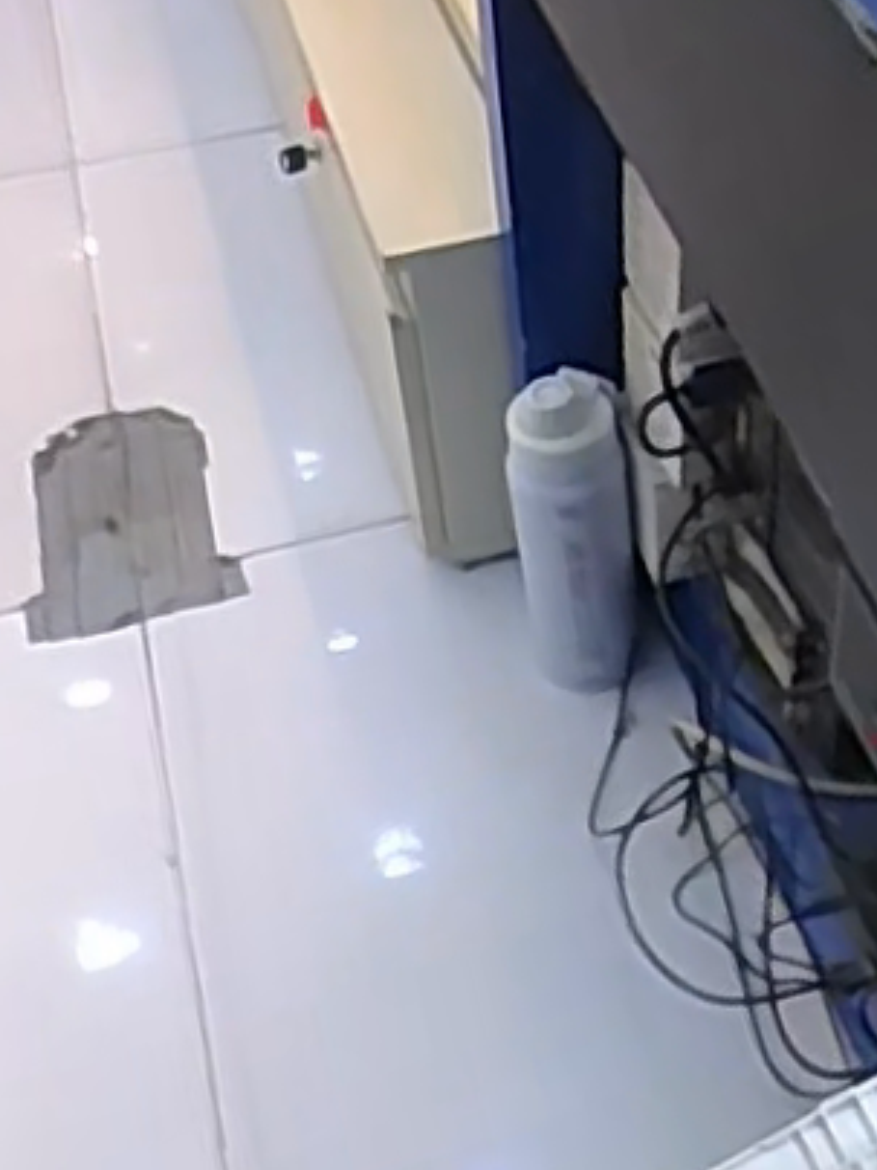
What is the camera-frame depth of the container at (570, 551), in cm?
117.1
